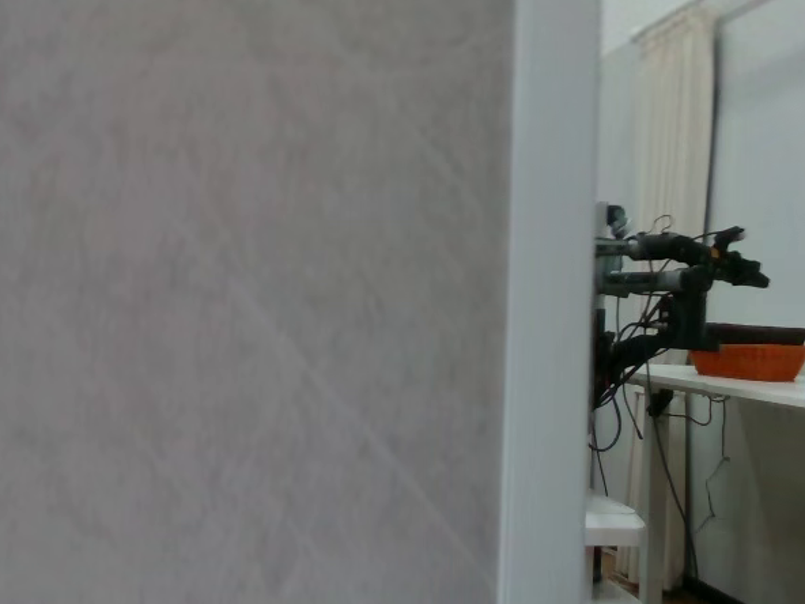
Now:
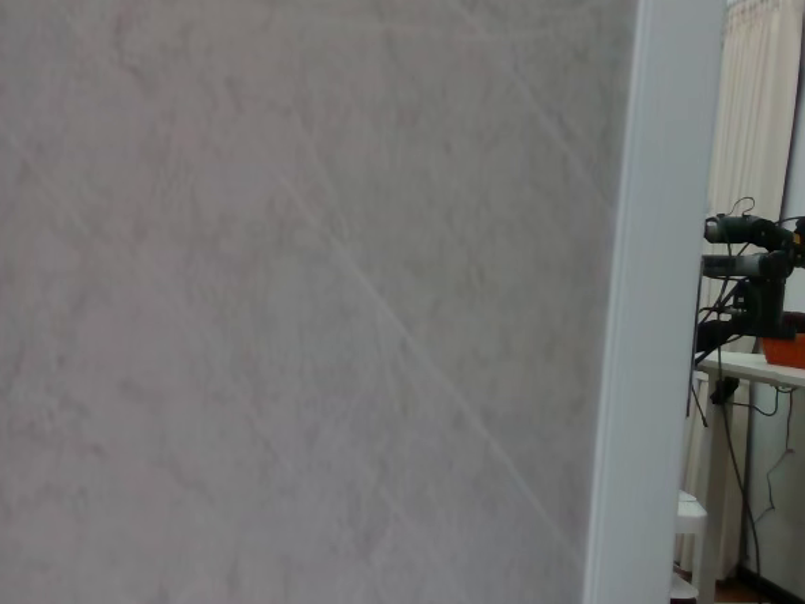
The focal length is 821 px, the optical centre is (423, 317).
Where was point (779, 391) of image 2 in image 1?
[712, 400]
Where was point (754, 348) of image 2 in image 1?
[686, 360]
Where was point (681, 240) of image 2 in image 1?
[568, 260]
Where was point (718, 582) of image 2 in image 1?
[665, 593]
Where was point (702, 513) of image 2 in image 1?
[640, 525]
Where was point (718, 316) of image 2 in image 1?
[645, 330]
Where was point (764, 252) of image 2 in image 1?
[685, 267]
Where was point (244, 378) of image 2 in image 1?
[142, 420]
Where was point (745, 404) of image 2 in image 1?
[682, 415]
